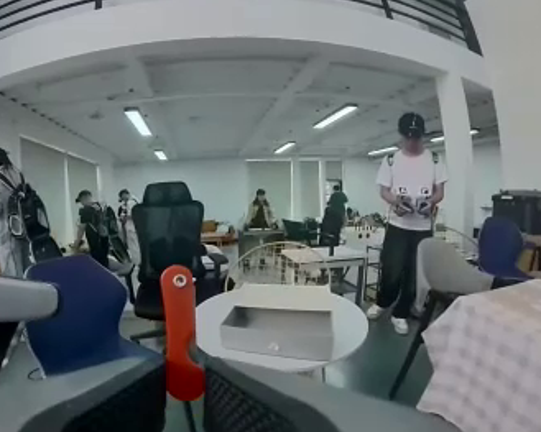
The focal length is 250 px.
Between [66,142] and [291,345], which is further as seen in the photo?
[66,142]

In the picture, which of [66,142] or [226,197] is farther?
[226,197]

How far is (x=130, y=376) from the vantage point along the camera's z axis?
0.230 feet

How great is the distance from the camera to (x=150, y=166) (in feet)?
15.653

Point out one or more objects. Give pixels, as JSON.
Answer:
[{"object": "red utility knife", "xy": [181, 332]}]

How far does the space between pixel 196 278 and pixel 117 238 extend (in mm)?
2014

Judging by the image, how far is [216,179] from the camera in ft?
16.922

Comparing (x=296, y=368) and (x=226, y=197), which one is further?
(x=226, y=197)

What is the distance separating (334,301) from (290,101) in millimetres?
3646

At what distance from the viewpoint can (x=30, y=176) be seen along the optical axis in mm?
2573

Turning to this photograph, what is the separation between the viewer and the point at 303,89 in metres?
3.399

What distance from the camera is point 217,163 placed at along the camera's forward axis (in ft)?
16.895

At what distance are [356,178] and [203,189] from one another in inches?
140.63

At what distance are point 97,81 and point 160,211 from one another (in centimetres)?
224.6

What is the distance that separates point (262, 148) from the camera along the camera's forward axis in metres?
5.350

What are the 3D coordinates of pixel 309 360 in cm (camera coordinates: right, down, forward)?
(9.5, 29.2, 47.9)

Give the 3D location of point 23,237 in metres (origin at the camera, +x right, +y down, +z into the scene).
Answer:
(-1.812, 0.128, 1.250)

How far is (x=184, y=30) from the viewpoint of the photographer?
1.752 meters
